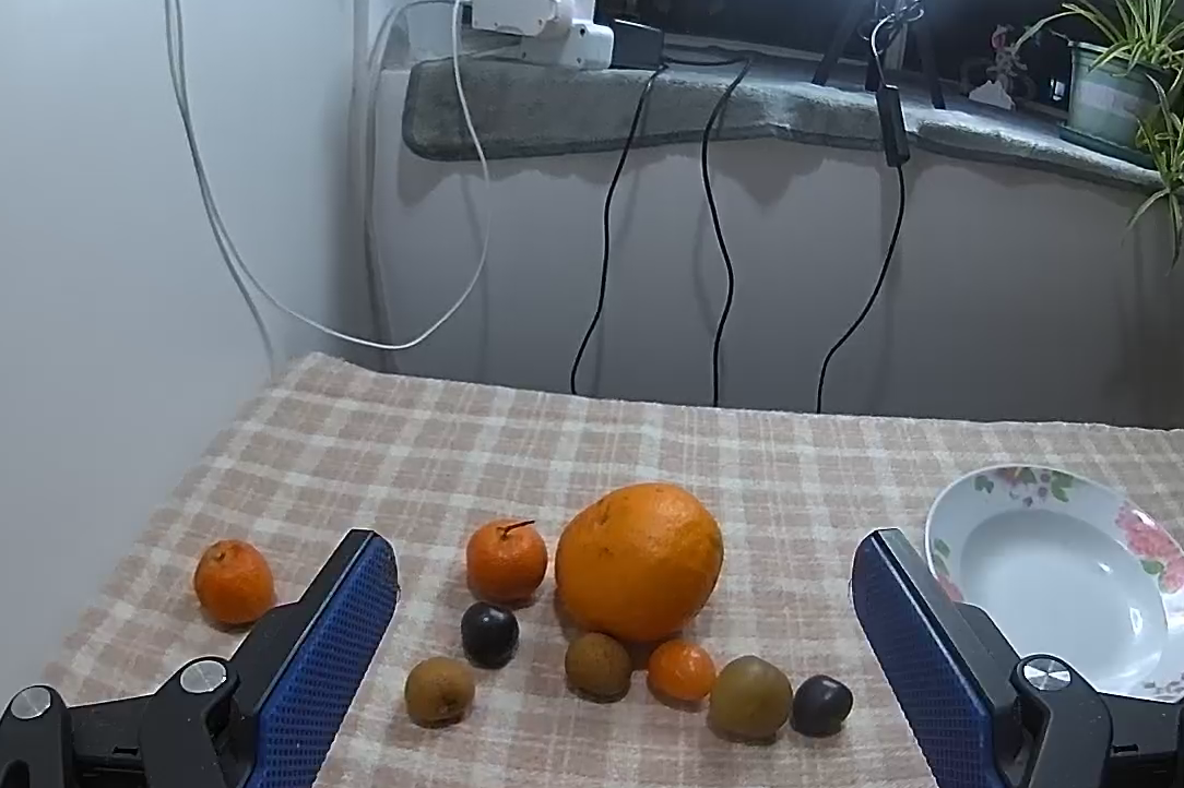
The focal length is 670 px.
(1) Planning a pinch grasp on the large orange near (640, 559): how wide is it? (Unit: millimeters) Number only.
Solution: 70
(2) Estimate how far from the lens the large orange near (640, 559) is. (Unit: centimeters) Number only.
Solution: 25.3
